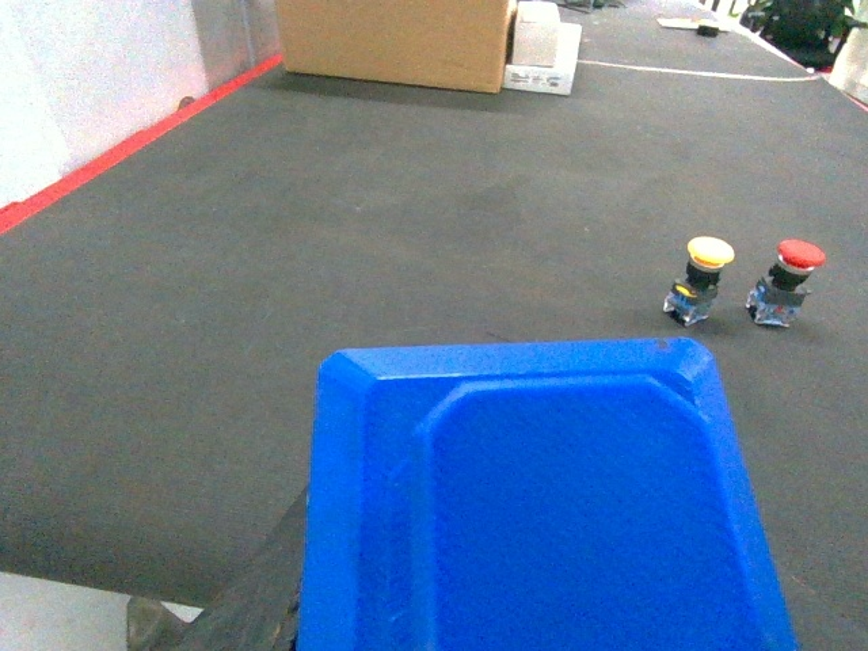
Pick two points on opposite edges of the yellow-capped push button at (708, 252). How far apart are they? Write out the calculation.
Physical size: about 3.7 cm
Edges: (689, 252), (733, 252)
Size in the image = 733 - 689 = 44 px
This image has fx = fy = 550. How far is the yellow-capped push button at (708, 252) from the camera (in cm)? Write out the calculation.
Distance from the camera = focal length * physical size / size in the image = 550 * 3.7 / 44 = 46.2 cm
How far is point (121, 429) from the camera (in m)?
0.404
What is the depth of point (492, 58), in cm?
106.2
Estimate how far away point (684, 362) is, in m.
0.068
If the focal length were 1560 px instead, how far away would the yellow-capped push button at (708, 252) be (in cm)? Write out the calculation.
Distance from the camera = focal length * physical size / size in the image = 1560 * 3.7 / 44 = 131.2 cm
